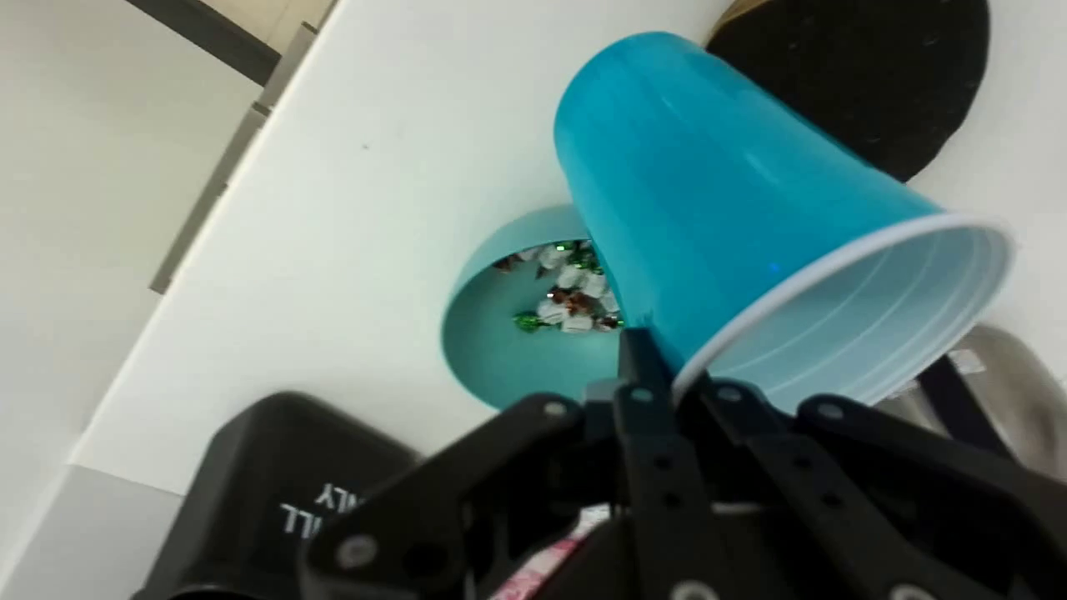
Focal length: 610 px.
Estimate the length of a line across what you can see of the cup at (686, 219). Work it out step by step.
True size ≈ 13.7 cm
Edge pixels: (555, 140), (928, 366)
Size in the image = √((928 − 555)² + (366 − 140)²) = 436 px
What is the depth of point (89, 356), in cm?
66.8
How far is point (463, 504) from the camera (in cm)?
9.4
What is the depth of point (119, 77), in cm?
92.1
